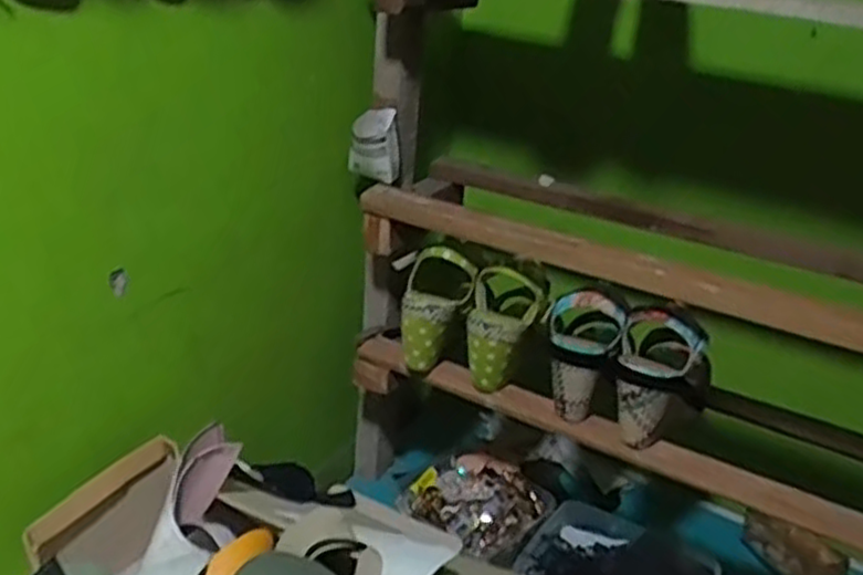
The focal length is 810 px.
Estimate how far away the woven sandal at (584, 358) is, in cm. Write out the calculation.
Edge pixels: (609, 293), (556, 413)
True span ≈ 13.7 cm
Apparent span = √((609 − 556)² + (413 − 293)²) = 131 px
Depth = focal length × true span / apparent span = 810 × 13.7 / 131 = 84.7 cm
